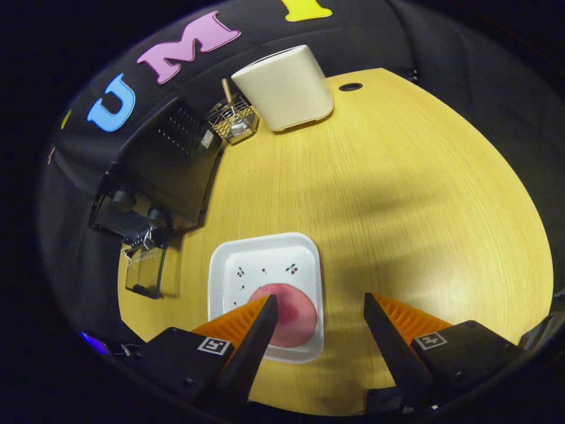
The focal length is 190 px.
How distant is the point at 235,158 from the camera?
0.373m

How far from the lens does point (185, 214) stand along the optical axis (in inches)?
11.26

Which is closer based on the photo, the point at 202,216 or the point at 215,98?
the point at 202,216

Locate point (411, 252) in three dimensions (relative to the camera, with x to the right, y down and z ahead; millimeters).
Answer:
(123, 46, 152)

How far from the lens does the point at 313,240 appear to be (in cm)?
21.0

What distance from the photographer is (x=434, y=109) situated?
0.684 ft

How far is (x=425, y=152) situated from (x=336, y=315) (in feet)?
0.815

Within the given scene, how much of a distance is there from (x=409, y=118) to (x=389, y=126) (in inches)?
1.84

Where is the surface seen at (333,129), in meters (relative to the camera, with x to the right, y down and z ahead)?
(0.076, -0.155, 0.281)

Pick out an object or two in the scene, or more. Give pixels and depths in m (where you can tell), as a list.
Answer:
- black toaster oven (165, 164): 0.262 m
- cream rounded container (286, 88): 0.242 m
- small wire basket (233, 118)
- round wooden table (409, 194): 0.178 m
- white square plate (262, 265): 0.228 m

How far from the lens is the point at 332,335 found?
15.2cm

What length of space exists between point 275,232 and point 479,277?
0.804 ft

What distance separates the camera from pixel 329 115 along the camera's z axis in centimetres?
30.8

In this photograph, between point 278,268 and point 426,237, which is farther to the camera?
point 278,268

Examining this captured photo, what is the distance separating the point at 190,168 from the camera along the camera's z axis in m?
0.315

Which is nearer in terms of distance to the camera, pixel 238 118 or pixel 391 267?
pixel 391 267

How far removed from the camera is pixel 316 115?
29.0cm

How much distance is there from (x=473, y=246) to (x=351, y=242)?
5.33 inches
